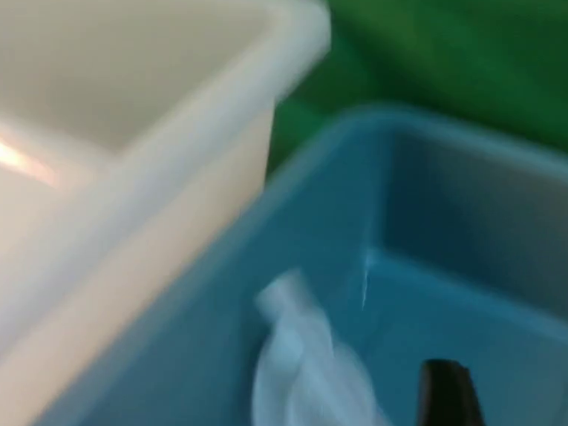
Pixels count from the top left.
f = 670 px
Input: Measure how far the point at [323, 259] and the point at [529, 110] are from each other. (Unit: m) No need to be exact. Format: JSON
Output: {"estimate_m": 0.13}
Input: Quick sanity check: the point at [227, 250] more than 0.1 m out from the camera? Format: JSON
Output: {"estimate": true}
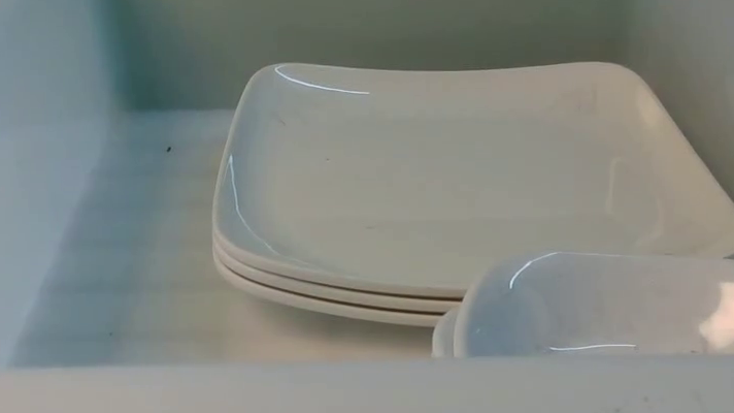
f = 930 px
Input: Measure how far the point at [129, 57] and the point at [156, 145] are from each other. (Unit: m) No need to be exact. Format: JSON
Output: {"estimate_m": 0.07}
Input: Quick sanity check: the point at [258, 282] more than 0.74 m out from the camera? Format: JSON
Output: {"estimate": false}
